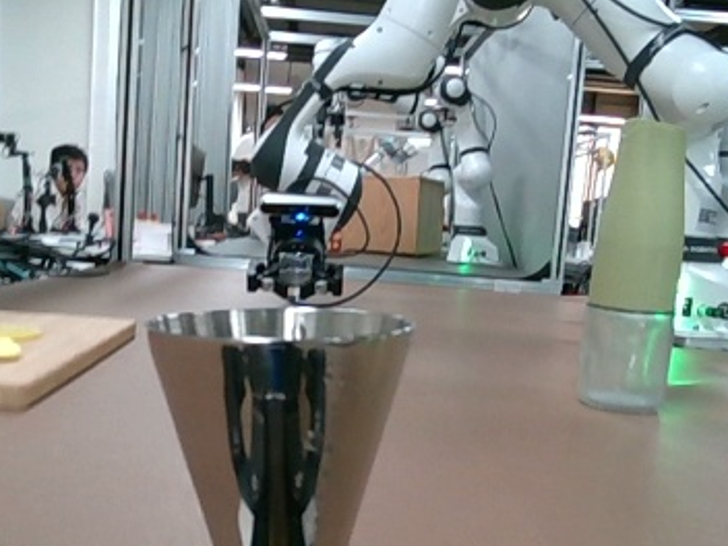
Of the spot at (623, 160) and the spot at (168, 294), which lies nearer to the camera?
Answer: the spot at (623, 160)
Not the pixel distance, the real one: how far is the spot at (168, 294) from the spot at (609, 307) in millimetres?
Answer: about 777 millimetres
Can you estimate how far the spot at (466, 491) is from the spot at (429, 367) in millimetres?
Answer: about 368 millimetres
Is the spot at (429, 367) more than 600 millimetres from where the picture was taken? True or false?
Answer: true
Is the spot at (412, 317) or is the spot at (609, 307) the farther one from the camera?
Answer: the spot at (412, 317)
What's the camera's distance to the spot at (466, 491) in millimetres?
Answer: about 421 millimetres
Looking at this photo, what's the depth of the spot at (92, 478) in millimetres?
Answer: about 389 millimetres
